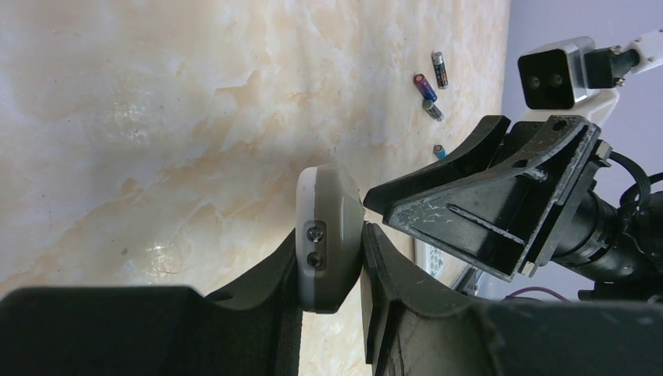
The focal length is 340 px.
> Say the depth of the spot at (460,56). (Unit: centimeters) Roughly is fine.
43 cm
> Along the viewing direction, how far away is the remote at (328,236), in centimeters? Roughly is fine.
11 cm
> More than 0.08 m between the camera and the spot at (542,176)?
Yes
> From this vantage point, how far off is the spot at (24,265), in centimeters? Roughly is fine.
11 cm
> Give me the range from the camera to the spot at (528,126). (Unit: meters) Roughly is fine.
0.23 m
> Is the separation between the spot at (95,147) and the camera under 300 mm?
Yes
